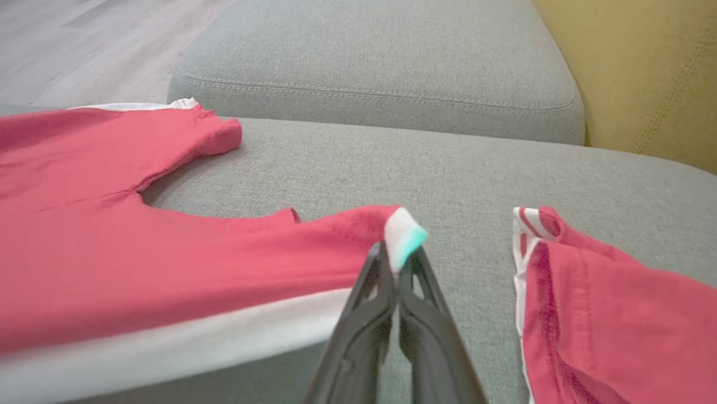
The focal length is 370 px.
how far away is the yellow backrest at (702, 33) from the camera in this shot
Roughly is fine.
Answer: 33 cm or so.
Please determine whether the spot at (449, 274) is closer to the camera than the spot at (309, 125).
Answer: Yes.
Find which of the spot at (57, 215) and the spot at (478, 138) lies farther from the camera.
Answer: The spot at (478, 138), by depth.
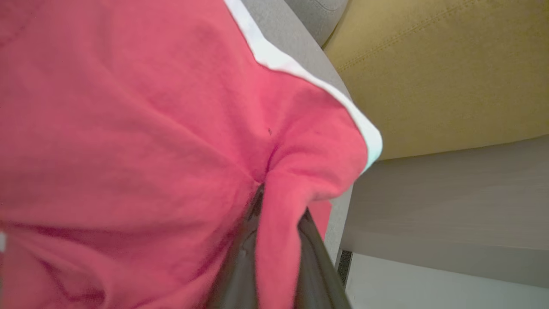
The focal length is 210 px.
how far away is the spot at (433, 189) from the camera in this shot
Roughly is fine.
Answer: 44 cm or so.
Please determine whether the spot at (402, 233) is closer to the camera than the spot at (483, 81).
Answer: No.
Find which of the spot at (393, 162) and the spot at (450, 216) lies farther from the camera.
Answer: The spot at (393, 162), by depth.
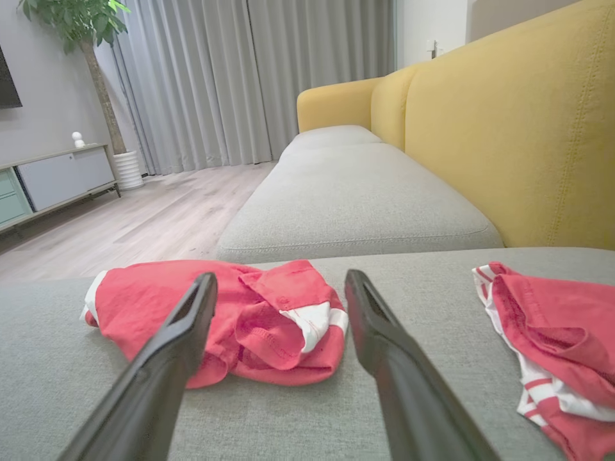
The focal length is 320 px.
how far away is the spot at (264, 421) from the camera in this shot
Roughly is fine.
Answer: 20 cm or so.
Please determine whether the spot at (344, 209) is closer to the camera than the yellow backrest at (558, 128).
Answer: No.
Find which of the spot at (190, 219) and the spot at (393, 143) lies farther from the camera.
Answer: The spot at (190, 219), by depth.
